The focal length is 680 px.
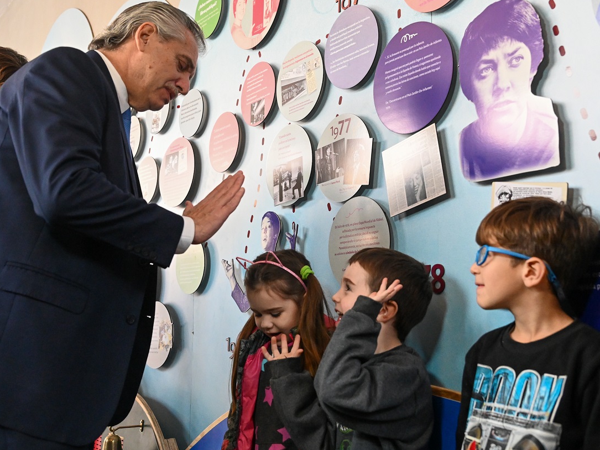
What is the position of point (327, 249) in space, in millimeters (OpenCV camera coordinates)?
(67, 56, 1622)

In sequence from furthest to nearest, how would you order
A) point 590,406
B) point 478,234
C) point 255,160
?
1. point 255,160
2. point 478,234
3. point 590,406

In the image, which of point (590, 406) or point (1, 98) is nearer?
point (590, 406)

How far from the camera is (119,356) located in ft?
4.17

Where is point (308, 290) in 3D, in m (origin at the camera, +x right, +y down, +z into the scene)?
(0.02, 0.15, 1.54)

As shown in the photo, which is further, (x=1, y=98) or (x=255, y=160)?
(x=255, y=160)

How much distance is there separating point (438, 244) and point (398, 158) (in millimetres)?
211

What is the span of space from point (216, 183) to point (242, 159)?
179 millimetres

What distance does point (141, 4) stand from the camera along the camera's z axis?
149 centimetres

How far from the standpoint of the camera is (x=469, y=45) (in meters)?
1.26

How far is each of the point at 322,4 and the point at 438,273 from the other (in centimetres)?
81

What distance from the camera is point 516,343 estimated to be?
1.03 m

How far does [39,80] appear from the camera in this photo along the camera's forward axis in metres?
1.23

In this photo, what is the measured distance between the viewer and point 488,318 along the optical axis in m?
1.19

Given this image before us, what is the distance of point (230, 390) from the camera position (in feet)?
5.91

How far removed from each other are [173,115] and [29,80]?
4.04 feet

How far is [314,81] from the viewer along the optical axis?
1.70 metres

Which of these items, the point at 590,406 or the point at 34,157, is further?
the point at 34,157

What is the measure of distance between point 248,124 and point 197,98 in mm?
369

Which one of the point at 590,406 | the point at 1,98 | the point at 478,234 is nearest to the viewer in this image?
the point at 590,406

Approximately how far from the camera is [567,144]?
108cm

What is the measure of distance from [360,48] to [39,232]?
79 cm

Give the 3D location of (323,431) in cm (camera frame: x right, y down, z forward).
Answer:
(5, 40, 135)
